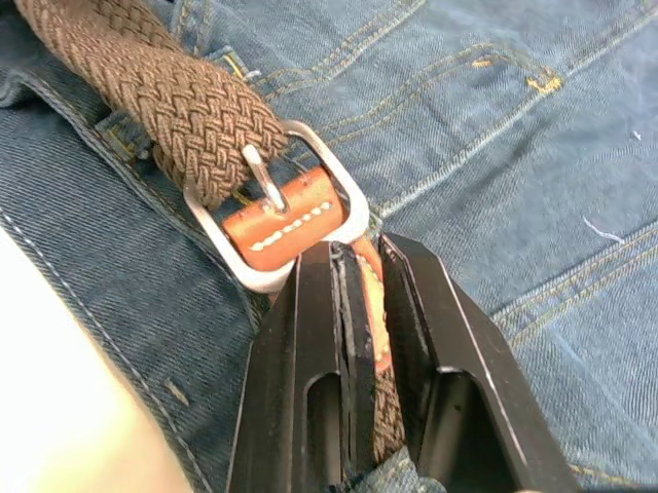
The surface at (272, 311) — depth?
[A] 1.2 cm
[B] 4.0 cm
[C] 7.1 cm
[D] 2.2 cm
C
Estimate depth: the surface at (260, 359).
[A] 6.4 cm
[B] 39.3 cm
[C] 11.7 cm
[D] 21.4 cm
A
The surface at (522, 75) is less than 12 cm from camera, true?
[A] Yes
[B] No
B
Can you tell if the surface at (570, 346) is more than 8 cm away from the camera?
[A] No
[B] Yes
B
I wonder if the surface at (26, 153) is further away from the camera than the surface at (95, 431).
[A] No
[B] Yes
B
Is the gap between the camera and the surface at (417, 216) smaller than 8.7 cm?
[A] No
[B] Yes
A
